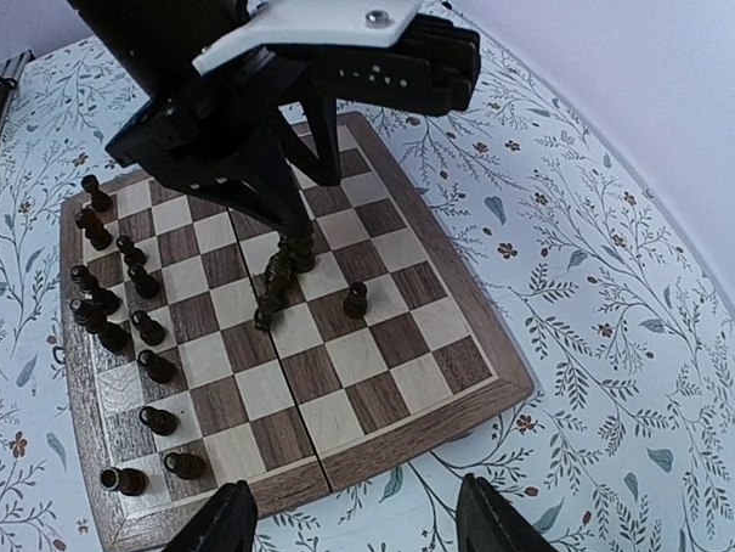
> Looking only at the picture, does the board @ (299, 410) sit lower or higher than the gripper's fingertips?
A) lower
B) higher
B
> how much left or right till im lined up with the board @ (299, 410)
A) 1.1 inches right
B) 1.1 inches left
B
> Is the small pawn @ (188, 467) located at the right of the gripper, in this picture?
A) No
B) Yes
A
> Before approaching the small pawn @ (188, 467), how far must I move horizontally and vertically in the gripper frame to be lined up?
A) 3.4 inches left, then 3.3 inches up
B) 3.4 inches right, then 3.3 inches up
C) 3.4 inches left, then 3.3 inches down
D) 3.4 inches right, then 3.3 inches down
C
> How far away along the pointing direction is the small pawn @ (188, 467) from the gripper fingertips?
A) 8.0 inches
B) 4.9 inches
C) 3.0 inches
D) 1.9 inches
C
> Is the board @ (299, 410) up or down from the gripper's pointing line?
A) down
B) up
A
